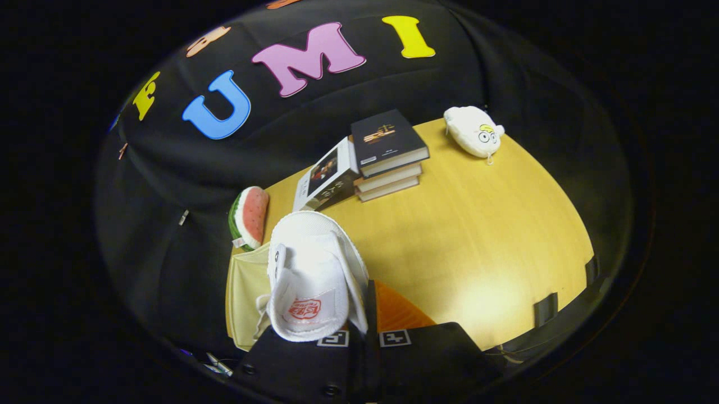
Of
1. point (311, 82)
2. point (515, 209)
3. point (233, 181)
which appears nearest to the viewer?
point (515, 209)

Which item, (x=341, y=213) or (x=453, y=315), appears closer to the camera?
(x=453, y=315)

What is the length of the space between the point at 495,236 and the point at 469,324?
0.208 meters

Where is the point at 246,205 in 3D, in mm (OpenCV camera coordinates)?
(-416, -16, 557)

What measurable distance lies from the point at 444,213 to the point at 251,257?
440 millimetres

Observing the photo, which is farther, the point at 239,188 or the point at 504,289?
the point at 239,188

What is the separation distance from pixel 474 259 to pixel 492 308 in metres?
0.124

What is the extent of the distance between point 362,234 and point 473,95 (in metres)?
0.901

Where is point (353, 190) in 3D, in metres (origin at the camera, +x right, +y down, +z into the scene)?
(-0.031, -0.062, 0.534)

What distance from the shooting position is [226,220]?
0.862 m

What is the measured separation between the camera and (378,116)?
545 millimetres

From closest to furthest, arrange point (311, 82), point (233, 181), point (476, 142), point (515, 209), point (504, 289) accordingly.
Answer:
1. point (504, 289)
2. point (515, 209)
3. point (476, 142)
4. point (311, 82)
5. point (233, 181)

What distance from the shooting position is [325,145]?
2.383 ft

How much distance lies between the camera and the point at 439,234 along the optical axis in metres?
0.366

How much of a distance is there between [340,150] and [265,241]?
43.4cm

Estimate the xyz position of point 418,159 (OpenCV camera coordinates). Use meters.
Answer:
(0.123, -0.129, 0.389)

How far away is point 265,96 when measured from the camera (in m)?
0.488

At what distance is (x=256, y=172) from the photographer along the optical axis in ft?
2.414

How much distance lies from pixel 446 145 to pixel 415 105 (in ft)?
1.007

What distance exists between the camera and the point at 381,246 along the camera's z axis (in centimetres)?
41.0

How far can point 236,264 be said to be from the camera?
12.88 inches

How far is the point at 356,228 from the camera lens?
46.8 centimetres

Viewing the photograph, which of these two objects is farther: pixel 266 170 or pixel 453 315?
pixel 266 170
